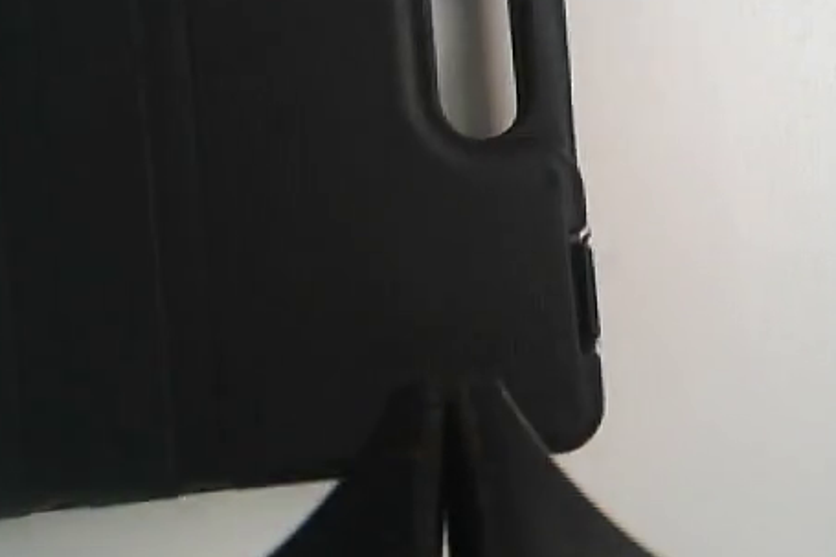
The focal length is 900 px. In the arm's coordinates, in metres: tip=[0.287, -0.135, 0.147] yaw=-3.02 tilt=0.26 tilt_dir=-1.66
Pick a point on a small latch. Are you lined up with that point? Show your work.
Small latch: pixel (585, 291)
Spot straight below the gripper: (422, 323)
Gap right in the image ≈ 0.043 m
Gap up in the image ≈ 0.006 m
Image right, in the arm's axes = (cos(yaw), sin(yaw)) = (cos(-3.02), sin(-3.02)) = (-0.993, -0.121)
Image up, in the arm's axes = (-sin(yaw), cos(yaw)) = (0.121, -0.993)
Move = gap right × image right + gap up × image up = 0.043 × (-0.993, -0.121) + 0.006 × (0.121, -0.993) = (-0.042, -0.011) m
Target = tip + move = (0.287, -0.135) + (-0.042, -0.011) = (0.245, -0.146) m
Distance to move = √((-0.042)² + (-0.011)²) = 0.043 m
Lined up (within 0.02 m)? 0.043 ≥ 0.02, so no
